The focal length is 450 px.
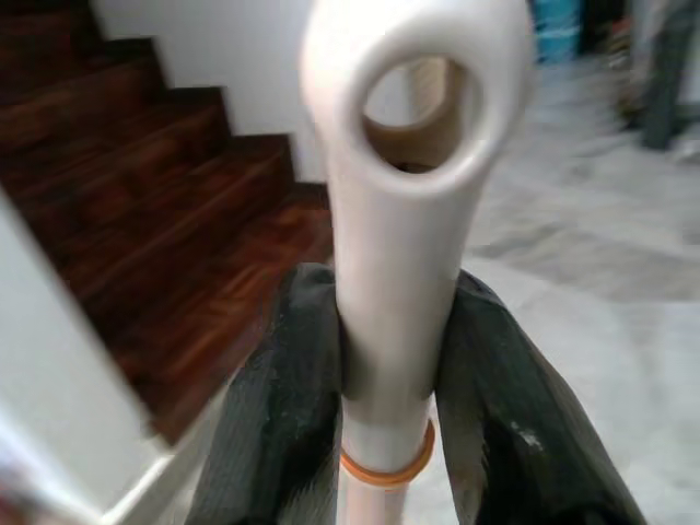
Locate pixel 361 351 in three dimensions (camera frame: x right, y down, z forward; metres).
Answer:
(0.001, 0.016, 0.079)

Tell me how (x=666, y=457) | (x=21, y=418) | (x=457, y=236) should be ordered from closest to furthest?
1. (x=457, y=236)
2. (x=21, y=418)
3. (x=666, y=457)

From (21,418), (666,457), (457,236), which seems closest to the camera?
(457,236)

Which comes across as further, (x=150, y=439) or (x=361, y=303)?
(x=150, y=439)

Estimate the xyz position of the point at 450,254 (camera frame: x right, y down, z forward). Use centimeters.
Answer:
(1.5, -0.1, 6.8)

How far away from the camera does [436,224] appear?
2.47 inches

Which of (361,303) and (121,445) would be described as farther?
(121,445)

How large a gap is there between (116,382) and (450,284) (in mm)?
823

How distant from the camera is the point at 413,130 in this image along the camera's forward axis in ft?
0.199

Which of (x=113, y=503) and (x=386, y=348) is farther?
(x=113, y=503)

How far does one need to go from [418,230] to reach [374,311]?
17 millimetres

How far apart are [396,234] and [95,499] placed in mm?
923

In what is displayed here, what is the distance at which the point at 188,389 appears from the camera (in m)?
0.855

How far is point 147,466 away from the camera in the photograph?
0.815 meters

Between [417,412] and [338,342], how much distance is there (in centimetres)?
3.1

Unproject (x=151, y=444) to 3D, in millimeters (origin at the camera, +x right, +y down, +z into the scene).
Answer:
(-373, 336, 816)

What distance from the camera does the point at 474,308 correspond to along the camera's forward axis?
0.250 ft

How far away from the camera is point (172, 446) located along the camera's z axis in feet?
2.764

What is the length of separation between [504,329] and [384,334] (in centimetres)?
2.0

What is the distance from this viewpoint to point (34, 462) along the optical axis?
785mm

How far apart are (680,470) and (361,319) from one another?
0.969 m

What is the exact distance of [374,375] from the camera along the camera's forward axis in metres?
0.082

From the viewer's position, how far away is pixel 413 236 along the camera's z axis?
6.3 cm
